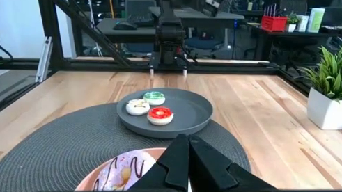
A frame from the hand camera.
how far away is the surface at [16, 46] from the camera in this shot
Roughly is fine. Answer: About 2795 mm.
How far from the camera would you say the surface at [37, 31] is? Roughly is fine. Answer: Around 3036 mm.
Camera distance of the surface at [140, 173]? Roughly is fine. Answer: I'd estimate 251 mm.
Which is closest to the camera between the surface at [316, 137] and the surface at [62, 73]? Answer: I'd say the surface at [316, 137].
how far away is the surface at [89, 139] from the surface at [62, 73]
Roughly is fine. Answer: It's about 400 mm.
